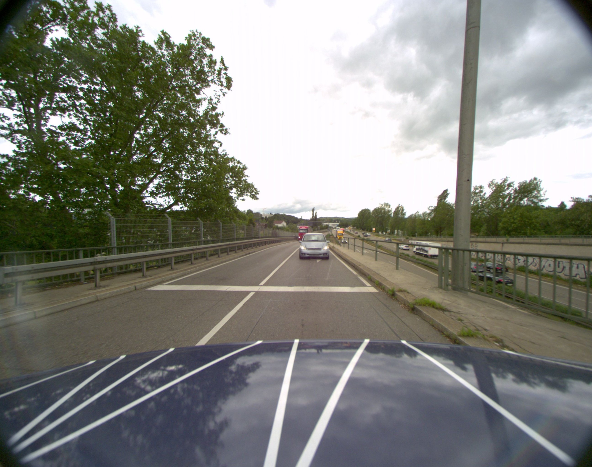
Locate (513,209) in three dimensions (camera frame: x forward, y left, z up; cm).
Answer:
(4698, -4895, 588)

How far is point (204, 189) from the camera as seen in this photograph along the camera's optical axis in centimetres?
1328

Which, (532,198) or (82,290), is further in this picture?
(532,198)

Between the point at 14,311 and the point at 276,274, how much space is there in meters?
6.35

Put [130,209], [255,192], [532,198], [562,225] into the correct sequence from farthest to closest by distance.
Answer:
1. [532,198]
2. [562,225]
3. [255,192]
4. [130,209]

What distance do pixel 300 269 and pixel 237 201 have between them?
13046 mm

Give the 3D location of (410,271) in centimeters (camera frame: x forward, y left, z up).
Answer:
(3245, -1779, -551)

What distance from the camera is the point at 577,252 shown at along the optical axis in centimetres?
2708

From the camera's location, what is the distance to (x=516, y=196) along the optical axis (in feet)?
170

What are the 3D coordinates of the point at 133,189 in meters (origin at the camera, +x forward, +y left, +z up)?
(10.52, 8.31, 2.35)

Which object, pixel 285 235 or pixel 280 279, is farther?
pixel 285 235

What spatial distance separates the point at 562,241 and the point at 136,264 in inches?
2200

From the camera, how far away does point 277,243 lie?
30.3 m

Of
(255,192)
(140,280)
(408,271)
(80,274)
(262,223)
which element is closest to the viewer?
(80,274)

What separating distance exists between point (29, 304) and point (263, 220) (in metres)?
18.9

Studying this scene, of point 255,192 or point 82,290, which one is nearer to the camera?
point 82,290

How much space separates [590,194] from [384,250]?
34771 mm

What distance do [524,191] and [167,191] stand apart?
78.0 m

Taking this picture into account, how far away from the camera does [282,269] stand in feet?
31.3

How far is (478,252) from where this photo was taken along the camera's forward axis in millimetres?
43546

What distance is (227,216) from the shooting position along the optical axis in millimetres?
19987

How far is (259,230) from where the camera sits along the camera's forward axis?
24377 millimetres

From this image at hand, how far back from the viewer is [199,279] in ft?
24.7
